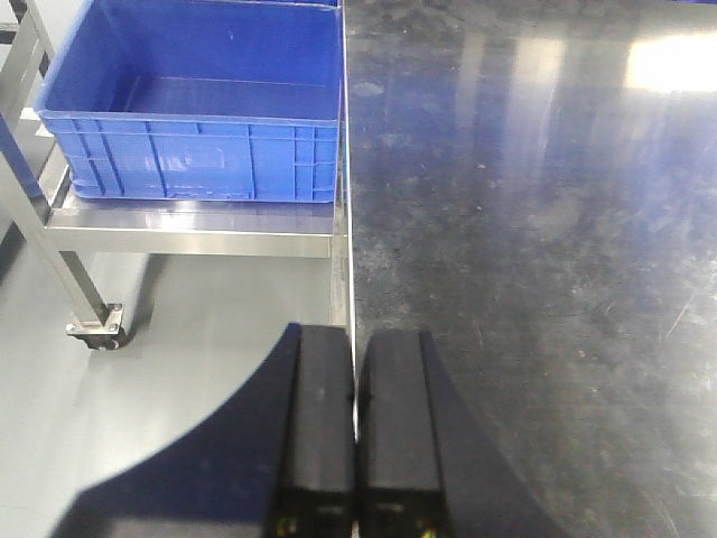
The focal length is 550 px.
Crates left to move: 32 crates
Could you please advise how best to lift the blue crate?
Hold opposite rims and keep it level
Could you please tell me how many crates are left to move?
32 crates
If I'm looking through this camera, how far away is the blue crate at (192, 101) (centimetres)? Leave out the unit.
106.4
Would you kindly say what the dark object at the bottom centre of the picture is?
The gripper's fingers
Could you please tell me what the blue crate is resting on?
A metal shelf or cart
